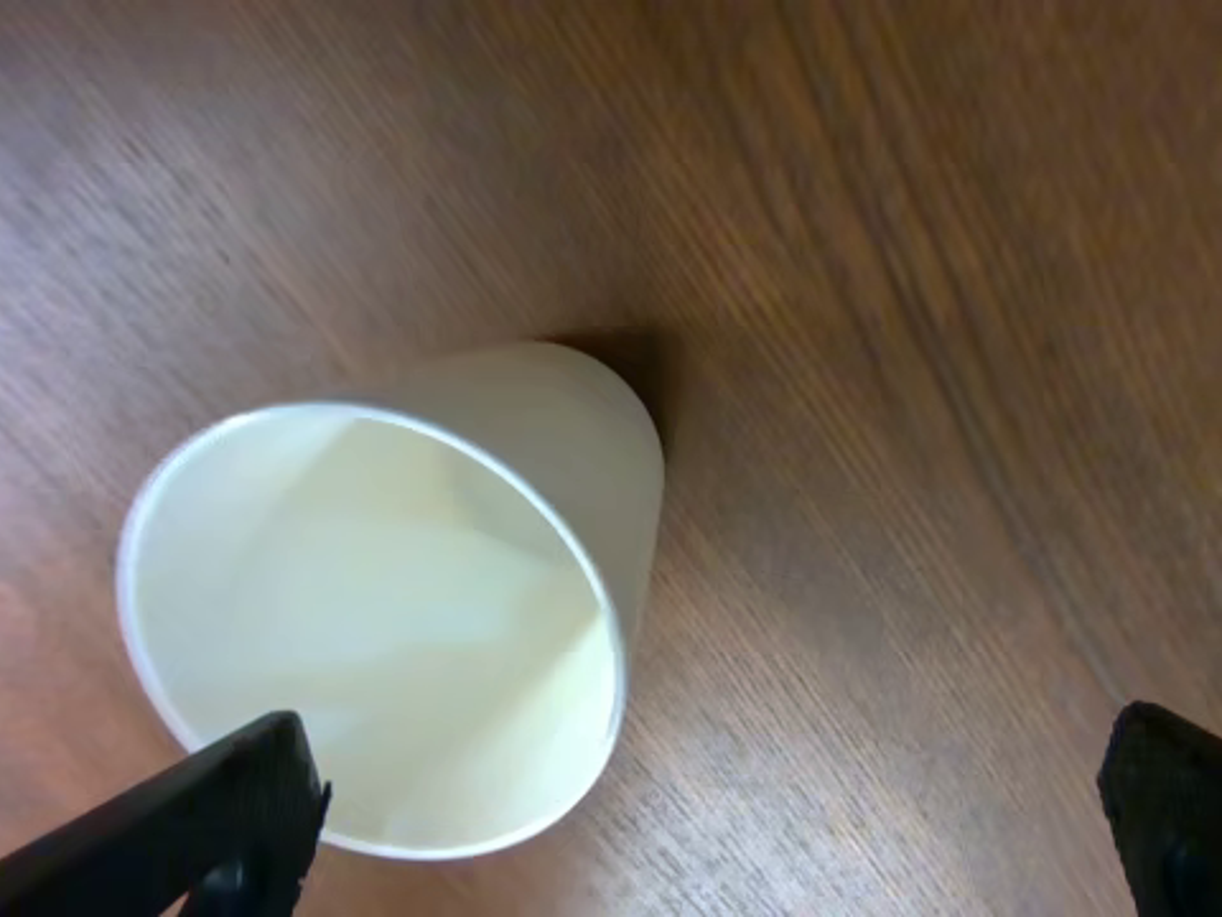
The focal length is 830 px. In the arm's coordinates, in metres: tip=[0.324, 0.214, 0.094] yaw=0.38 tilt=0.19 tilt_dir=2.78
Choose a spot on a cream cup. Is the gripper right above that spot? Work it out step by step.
Cream cup: at (388, 625)
Spot straight below the gripper: (778, 467)
Gap right in the picture ≈ -0.071 m
Gap up in the picture ≈ -0.019 m
Picture right, in the arm's axes = (cos(yaw), sin(yaw)) = (cos(0.38), sin(0.38)) = (0.929, 0.371)
Picture up, in the arm's axes = (-sin(yaw), cos(yaw)) = (-0.371, 0.929)
Move = gap right × picture right + gap up × picture up = -0.071 × (0.929, 0.371) + (-0.019) × (-0.371, 0.929) = (-0.059, -0.044) m
Goal = tip + move = (0.324, 0.214) + (-0.059, -0.044) = (0.265, 0.170) m
Length of the move = √((-0.059)² + (-0.044)²) = 0.074 m
Lined up (within 0.02 m)? 0.074 ≥ 0.02, so no
